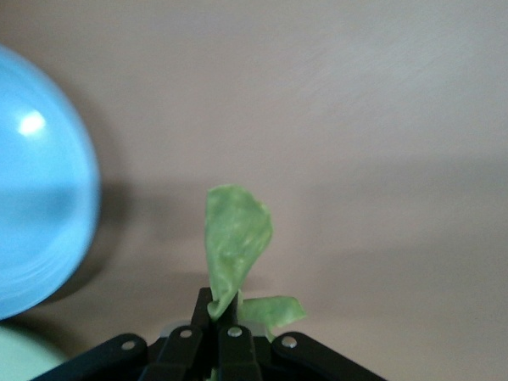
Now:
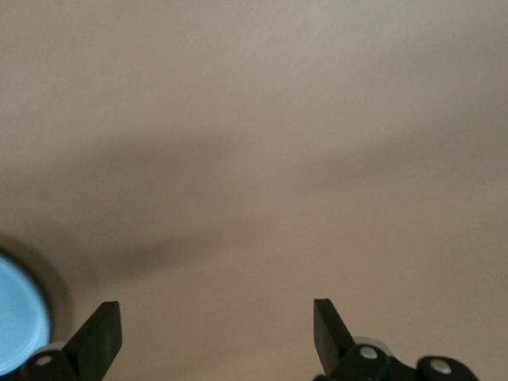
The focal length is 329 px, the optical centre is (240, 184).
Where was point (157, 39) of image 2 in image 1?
out of view
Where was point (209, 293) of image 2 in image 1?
[337, 239]
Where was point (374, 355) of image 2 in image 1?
on the gripper
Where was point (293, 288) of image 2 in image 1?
[454, 260]
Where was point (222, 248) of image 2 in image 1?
[376, 172]
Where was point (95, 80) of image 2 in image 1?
out of view
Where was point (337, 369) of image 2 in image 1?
on the gripper
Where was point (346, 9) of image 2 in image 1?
out of view
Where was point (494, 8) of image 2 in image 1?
out of view
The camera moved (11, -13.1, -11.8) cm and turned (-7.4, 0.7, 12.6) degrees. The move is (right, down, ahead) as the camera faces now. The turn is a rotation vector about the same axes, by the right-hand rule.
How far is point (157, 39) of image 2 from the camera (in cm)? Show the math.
Same point in image 1: out of view, so can't triangulate
Estimated depth ≈ 29.2 cm
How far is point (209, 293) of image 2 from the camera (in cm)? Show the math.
Same point in image 1: (337, 239)
Lens distortion: small
Corrected for the turn = (337, 239) rotated by (7.4, -0.7, -12.6) degrees = (337, 175)
Parallax in x = 337 - 209 = 128 px
Pixels from centre = 337 - 240 = 97 px
Depth = (focal length * move right - pixels from centre * move ahead) / parallax = (329 * 11 - 97 * (-11.8)) / 128 = (3619 - (-1144.6)) / 128 = 4763.6 / 128 = 37.2 cm
